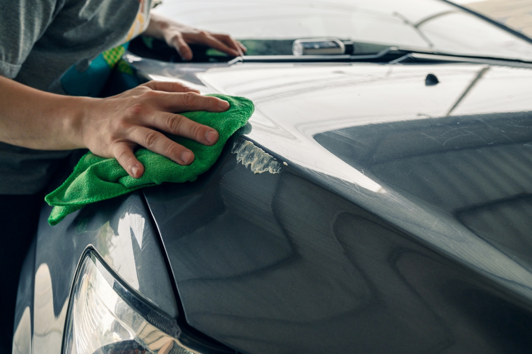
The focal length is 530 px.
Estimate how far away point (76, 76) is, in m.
0.86
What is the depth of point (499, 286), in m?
0.50
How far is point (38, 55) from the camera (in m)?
0.81
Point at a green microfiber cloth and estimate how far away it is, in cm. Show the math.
Position in the image: (156, 166)
Endpoints: (49, 204), (253, 108)
Size in the image = sqrt((253 - 49)^2 + (204 - 108)^2) = 225 px
Physical size: about 27.0 cm
Distance = focal length * physical size / size in the image = 530 * 27.0 / 225 = 63.6 cm
